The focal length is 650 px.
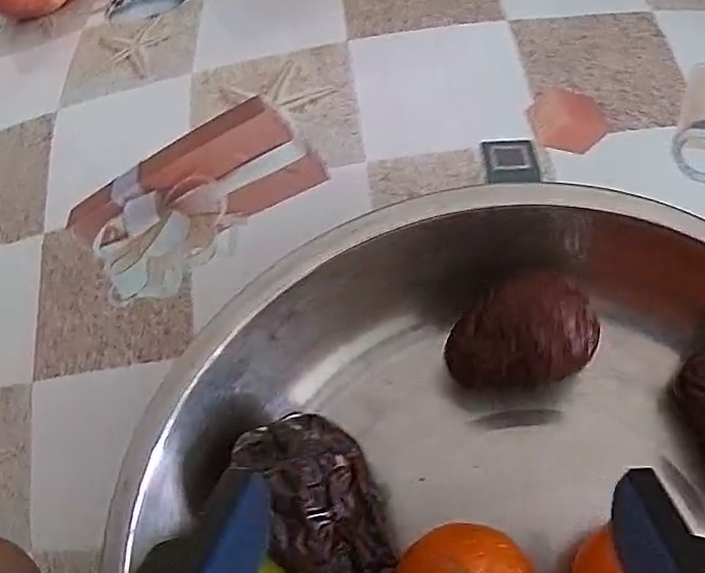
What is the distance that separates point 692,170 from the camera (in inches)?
8.18

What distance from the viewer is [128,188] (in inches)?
9.24

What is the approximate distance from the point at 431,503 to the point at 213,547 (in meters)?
0.10

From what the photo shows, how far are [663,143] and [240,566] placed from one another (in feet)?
0.66

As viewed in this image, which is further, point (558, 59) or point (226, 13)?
point (226, 13)

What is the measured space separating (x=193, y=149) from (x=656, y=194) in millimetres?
170

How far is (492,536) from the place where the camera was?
147 millimetres

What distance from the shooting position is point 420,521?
0.17m

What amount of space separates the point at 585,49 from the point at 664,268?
0.347ft

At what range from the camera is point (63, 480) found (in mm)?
193

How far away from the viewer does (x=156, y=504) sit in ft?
0.52

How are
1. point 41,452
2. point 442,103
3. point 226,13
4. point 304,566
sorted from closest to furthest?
point 304,566
point 41,452
point 442,103
point 226,13

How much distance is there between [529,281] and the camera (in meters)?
0.17

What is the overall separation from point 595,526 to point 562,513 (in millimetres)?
10

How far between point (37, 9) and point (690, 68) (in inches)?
12.60

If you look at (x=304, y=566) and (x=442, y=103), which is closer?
(x=304, y=566)

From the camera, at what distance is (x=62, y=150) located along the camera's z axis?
24.8 cm

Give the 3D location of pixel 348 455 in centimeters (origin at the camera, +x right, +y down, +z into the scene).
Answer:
(-0.1, 4.4, 16.4)

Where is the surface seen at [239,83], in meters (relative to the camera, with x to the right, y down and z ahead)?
(-0.046, -0.081, 0.246)

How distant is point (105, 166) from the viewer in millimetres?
241

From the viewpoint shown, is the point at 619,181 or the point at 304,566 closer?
the point at 304,566

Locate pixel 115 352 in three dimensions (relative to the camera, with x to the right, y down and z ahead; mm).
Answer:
(-81, 21, 210)

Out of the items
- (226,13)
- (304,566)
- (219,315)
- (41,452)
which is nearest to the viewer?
(304,566)
